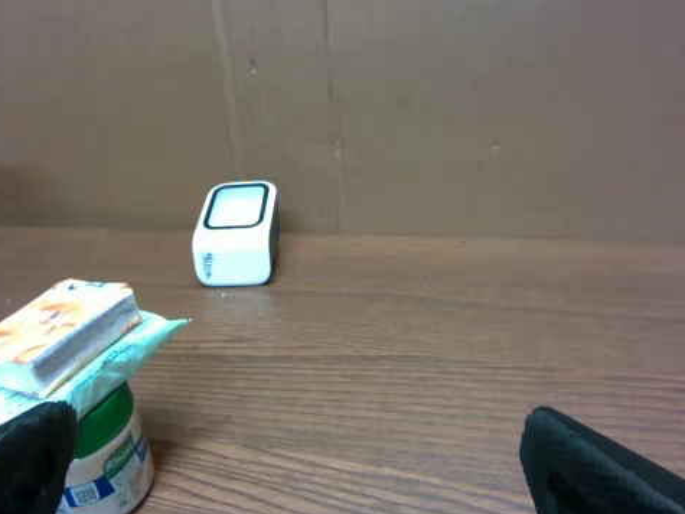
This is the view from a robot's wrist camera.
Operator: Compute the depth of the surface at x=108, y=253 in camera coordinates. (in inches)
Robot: Looks like 25.6 in.
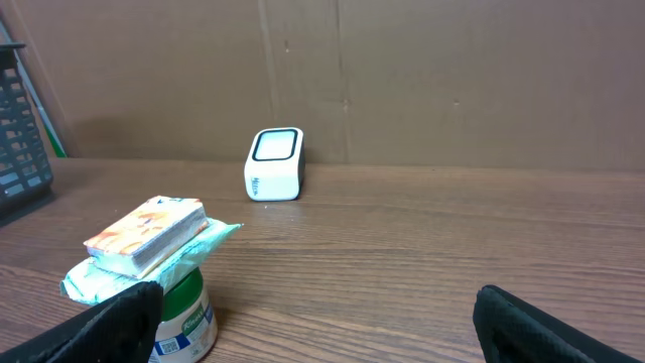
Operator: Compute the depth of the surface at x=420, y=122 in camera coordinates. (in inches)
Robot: Looks like 22.8 in.
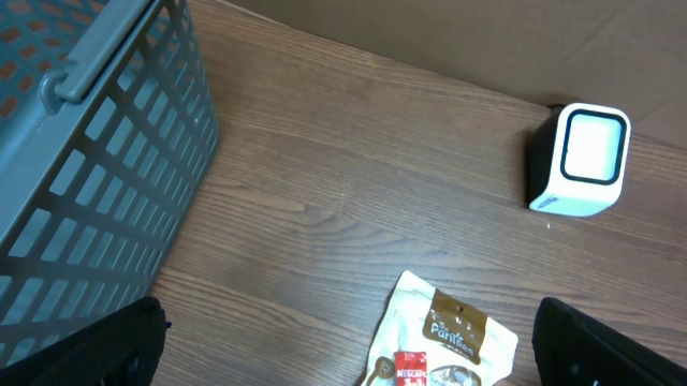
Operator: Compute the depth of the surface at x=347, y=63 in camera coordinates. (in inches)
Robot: Looks like 20.1 in.
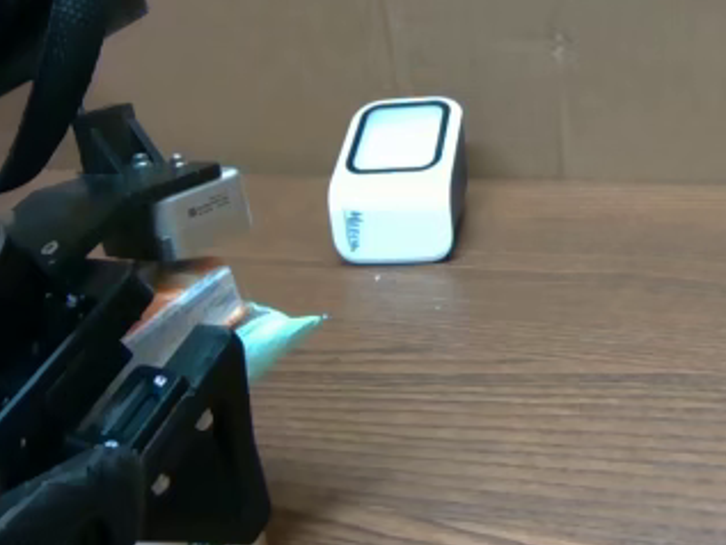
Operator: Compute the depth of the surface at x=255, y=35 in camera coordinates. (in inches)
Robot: Looks like 27.9 in.
